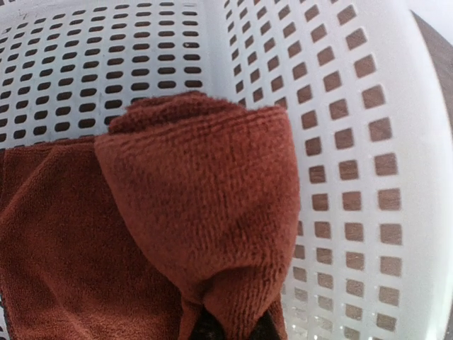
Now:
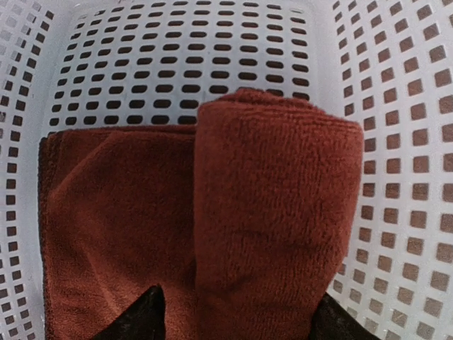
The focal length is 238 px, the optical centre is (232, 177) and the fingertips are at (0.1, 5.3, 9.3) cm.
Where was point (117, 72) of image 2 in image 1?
[22, 87]
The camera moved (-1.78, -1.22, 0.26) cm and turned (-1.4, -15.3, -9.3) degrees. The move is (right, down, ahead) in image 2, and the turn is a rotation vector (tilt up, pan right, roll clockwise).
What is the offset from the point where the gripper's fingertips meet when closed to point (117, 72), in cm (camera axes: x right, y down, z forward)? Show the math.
Match in image 1: (22, 87)
Lens distortion: too large to triangulate
Depth by eye ≈ 12.9 cm
Right of the camera ≈ -7.3 cm
Down from the camera ≈ -6.6 cm
From the fingertips = (right, down, depth) - fingertips = (-7.3, -6.6, 12.9) - (0.1, 5.3, 9.3) = (-7.4, -11.9, 3.6) cm
Is that point where the fingertips would close? no
